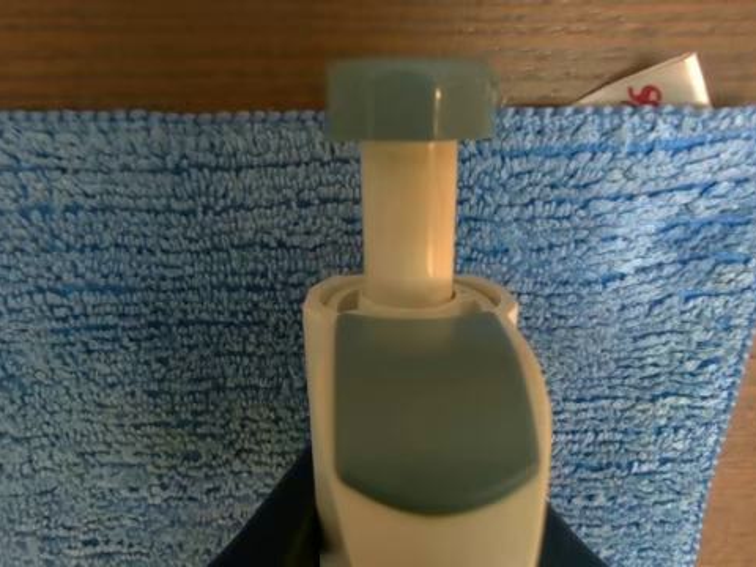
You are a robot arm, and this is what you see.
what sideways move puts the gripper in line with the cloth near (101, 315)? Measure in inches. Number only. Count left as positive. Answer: +2.2
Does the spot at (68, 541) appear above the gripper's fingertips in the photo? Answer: no
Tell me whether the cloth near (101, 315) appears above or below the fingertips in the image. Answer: above
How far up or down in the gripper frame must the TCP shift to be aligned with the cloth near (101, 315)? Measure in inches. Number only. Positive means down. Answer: -1.0
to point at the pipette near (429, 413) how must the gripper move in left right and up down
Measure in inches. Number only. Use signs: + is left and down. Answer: (-0.2, -1.4)
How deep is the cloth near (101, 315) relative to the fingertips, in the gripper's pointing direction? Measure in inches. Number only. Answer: 0.4
